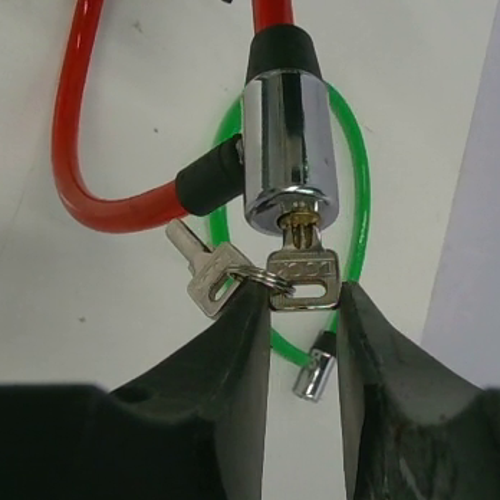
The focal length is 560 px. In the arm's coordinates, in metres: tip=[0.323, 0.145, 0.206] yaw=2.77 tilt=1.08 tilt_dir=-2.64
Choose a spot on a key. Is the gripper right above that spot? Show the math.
Key: at (210, 289)
Spot straight below the gripper: (304, 295)
Error right in the picture ~ -0.014 m
Error up in the picture ~ 0.001 m
Picture right, in the arm's axes = (cos(yaw), sin(yaw)) = (cos(2.77), sin(2.77)) = (-0.932, 0.363)
Picture up, in the arm's axes = (-sin(yaw), cos(yaw)) = (-0.363, -0.932)
Move = error right * picture right + error up * picture up = -0.014 * (-0.932, 0.363) + 0.001 * (-0.363, -0.932) = (0.013, -0.006) m
Goal = tip + move = (0.323, 0.145) + (0.013, -0.006) = (0.336, 0.139) m
Distance to move = sqrt(0.013**2 + (-0.006)**2) = 0.014 m
Lined up (within 0.02 m)? 0.014 < 0.02, so yes
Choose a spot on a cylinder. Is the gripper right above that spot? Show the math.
Cylinder: at (290, 164)
Spot straight below the gripper: (304, 295)
Error right in the picture ~ -0.006 m
Error up in the picture ~ 0.035 m
Picture right, in the arm's axes = (cos(yaw), sin(yaw)) = (cos(2.77), sin(2.77)) = (-0.932, 0.363)
Picture up, in the arm's axes = (-sin(yaw), cos(yaw)) = (-0.363, -0.932)
Move = error right * picture right + error up * picture up = -0.006 * (-0.932, 0.363) + 0.035 * (-0.363, -0.932) = (-0.007, -0.035) m
Goal = tip + move = (0.323, 0.145) + (-0.007, -0.035) = (0.316, 0.110) m
Distance to move = sqrt((-0.007)**2 + (-0.035)**2) = 0.036 m
Lined up (within 0.02 m)? 0.036 >= 0.02, so no
